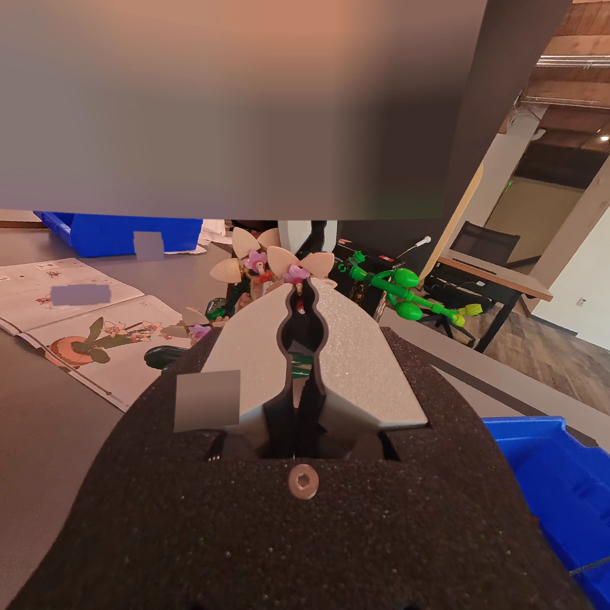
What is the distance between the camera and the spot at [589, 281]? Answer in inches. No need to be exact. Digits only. 132
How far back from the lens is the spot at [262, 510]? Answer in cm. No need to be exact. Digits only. 5
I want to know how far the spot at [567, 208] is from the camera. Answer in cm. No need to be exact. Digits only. 444
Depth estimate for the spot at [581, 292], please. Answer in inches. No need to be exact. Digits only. 135
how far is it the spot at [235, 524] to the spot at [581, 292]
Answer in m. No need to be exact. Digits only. 5.02
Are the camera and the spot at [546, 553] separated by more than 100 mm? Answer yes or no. No
